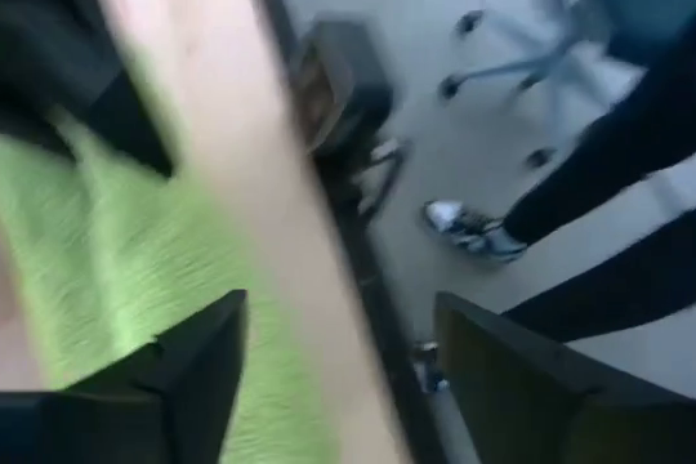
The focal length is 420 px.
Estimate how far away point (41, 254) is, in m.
0.16
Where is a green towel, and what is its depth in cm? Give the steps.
Position in the image: (129, 255)
Endpoints: (35, 344), (255, 269)
Span in the image = √((255 − 35)² + (344 − 269)²) = 232 px
True span ≈ 8.7 cm
Distance = focal length × true span / span in the image = 420 × 8.7 / 232 = 15.7 cm
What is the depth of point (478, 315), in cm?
8.9
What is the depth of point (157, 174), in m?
0.17
